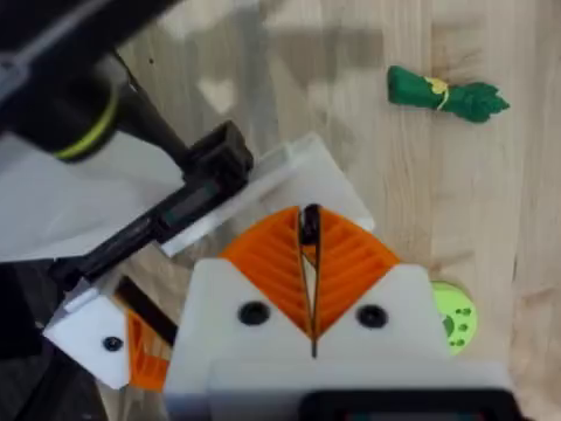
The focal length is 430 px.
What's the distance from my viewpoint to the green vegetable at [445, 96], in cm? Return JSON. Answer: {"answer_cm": 34.7}
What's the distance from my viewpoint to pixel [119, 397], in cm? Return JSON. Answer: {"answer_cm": 46.7}
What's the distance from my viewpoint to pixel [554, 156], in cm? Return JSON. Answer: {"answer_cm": 39.5}
